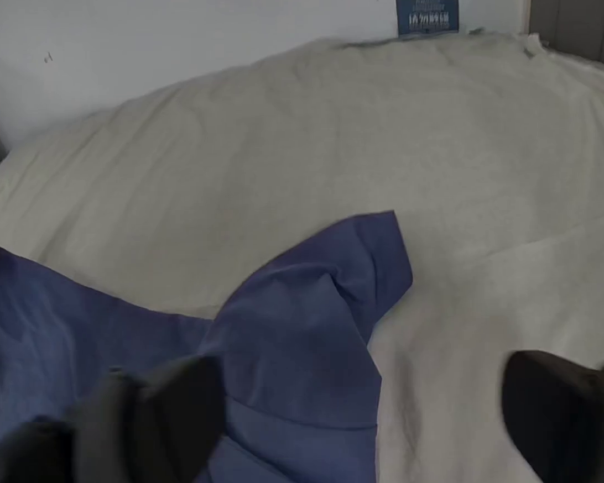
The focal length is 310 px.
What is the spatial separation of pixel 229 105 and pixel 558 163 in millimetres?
521

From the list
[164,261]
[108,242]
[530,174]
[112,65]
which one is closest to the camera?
[530,174]

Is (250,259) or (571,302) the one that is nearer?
(571,302)

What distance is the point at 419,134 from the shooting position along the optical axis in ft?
1.079

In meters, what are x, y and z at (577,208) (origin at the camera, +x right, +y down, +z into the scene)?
(0.241, -0.025, 0.202)

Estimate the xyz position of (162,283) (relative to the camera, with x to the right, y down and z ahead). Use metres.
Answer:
(-0.134, 0.042, 0.286)

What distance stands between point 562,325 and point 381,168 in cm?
22.2

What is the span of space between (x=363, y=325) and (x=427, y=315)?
46 mm

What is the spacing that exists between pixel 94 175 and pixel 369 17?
0.758 metres

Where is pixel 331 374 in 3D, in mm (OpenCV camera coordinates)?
(15, 80, 179)

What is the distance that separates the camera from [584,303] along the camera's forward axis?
15.9 cm

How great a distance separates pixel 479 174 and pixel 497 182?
2.0 cm

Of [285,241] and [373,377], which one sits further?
[285,241]

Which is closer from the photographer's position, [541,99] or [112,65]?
[541,99]

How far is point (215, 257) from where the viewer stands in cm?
28.9

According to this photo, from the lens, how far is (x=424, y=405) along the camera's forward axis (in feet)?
0.550

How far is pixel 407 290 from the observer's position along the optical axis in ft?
0.708

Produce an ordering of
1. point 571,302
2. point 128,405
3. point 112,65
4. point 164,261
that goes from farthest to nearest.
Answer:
point 112,65 > point 164,261 > point 571,302 > point 128,405

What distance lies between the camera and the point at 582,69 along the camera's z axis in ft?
1.047

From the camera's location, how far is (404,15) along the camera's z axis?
0.666 m

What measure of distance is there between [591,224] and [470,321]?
148 mm

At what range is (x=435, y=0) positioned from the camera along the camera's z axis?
2.029 ft

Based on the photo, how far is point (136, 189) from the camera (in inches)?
16.22
